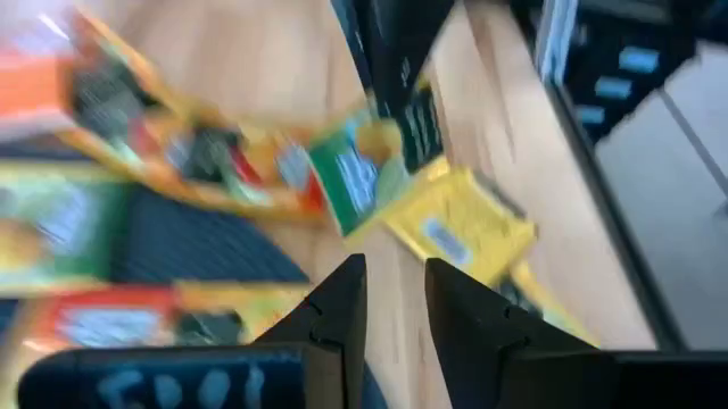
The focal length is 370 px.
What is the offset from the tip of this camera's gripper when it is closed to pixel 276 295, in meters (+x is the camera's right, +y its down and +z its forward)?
(-0.051, 0.021, 0.058)

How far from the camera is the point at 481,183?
0.234m

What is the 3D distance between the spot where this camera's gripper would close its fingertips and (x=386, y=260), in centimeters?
8.1

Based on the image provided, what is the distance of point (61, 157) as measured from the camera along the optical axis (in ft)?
0.601

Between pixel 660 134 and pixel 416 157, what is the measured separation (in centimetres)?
198.7

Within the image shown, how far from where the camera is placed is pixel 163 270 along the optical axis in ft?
0.537

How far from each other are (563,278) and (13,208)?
0.278 meters

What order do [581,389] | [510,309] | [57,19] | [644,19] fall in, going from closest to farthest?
[581,389]
[510,309]
[57,19]
[644,19]

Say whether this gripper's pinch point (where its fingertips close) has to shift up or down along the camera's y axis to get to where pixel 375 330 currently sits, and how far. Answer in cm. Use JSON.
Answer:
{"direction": "down", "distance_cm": 3.7}

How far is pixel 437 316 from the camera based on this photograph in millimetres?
93

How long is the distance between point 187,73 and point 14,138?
0.315 feet

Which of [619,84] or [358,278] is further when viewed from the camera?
[619,84]

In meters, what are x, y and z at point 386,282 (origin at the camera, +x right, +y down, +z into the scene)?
(0.010, 0.037, 0.183)

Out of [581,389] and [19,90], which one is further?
[19,90]

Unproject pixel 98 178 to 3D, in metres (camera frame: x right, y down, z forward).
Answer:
(-0.132, -0.014, 0.180)

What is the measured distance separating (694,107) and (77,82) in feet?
8.086

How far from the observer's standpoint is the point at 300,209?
192mm

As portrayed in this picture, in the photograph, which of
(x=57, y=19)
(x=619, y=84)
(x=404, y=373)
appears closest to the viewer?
(x=404, y=373)

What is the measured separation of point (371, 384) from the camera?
6.15 inches

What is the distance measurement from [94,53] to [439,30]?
0.211 meters

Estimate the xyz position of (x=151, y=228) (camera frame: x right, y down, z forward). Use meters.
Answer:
(-0.102, 0.010, 0.173)

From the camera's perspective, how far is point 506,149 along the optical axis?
258mm

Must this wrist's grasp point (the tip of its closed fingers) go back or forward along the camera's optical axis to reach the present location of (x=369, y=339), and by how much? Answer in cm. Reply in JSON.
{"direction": "forward", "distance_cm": 5.8}

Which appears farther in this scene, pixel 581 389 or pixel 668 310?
pixel 668 310

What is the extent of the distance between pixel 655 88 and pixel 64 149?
57.2 centimetres

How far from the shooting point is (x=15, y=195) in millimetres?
167

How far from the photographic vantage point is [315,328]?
0.065 m
